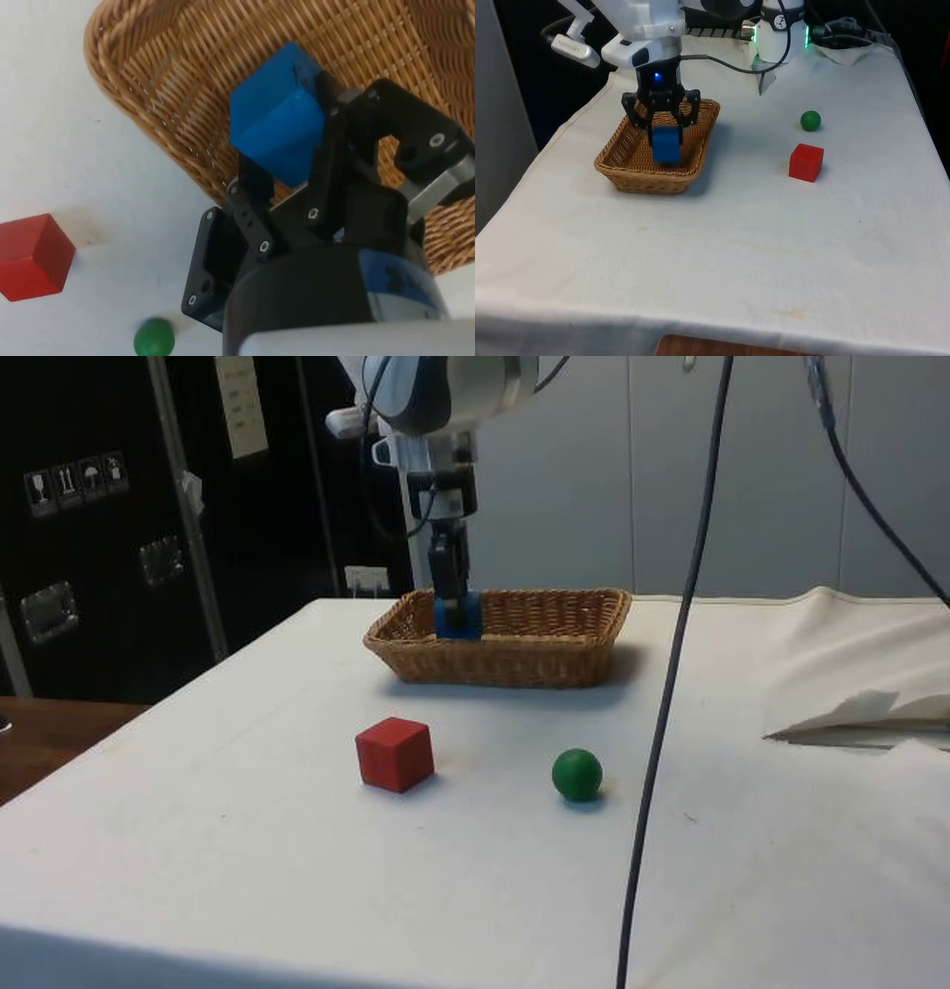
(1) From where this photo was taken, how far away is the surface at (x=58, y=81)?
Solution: 30.6 centimetres.
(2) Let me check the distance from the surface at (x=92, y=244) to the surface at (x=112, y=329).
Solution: 14.8 centimetres.
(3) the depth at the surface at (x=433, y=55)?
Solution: 28.4 centimetres.
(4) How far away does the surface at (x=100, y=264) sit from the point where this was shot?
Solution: 43.6 centimetres.
